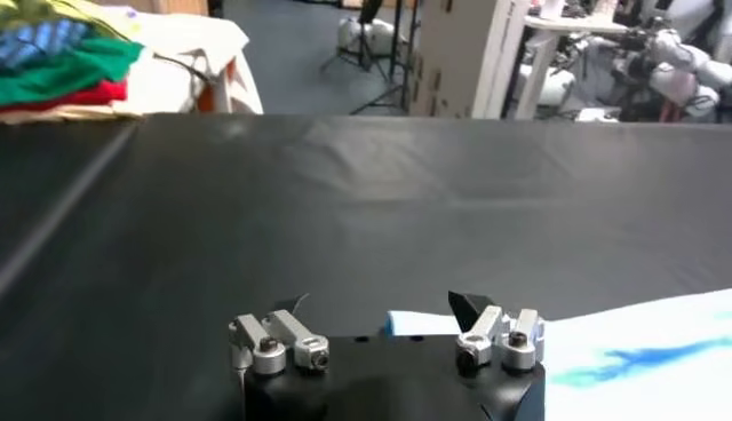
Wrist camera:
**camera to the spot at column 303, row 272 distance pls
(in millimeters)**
~295mm

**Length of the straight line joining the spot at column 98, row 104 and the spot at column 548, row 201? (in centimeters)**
~55.0cm

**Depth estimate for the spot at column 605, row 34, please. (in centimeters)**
~135.9cm

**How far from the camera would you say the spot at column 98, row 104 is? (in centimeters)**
~46.8cm

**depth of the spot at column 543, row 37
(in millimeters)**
~1252mm

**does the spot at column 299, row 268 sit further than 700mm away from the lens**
no

